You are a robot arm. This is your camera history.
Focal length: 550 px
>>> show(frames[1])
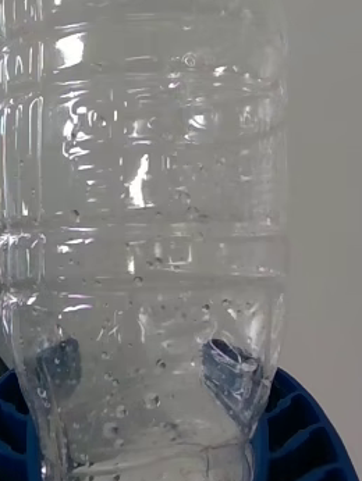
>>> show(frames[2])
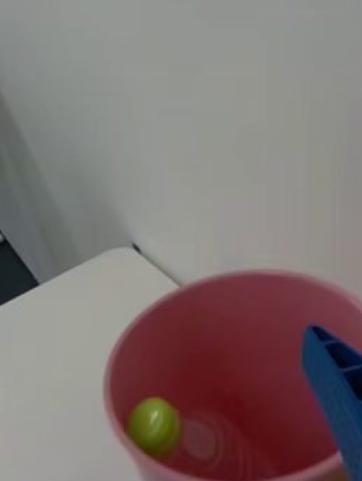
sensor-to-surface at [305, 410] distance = 0.41 meters
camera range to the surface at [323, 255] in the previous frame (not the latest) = 0.37 meters
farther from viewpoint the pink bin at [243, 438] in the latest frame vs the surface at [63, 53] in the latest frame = The surface at [63, 53] in the latest frame
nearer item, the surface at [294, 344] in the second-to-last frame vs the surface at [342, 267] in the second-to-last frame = The surface at [342, 267] in the second-to-last frame
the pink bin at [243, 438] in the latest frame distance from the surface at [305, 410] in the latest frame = 0.06 meters
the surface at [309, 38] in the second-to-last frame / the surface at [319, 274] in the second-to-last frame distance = 0.16 meters
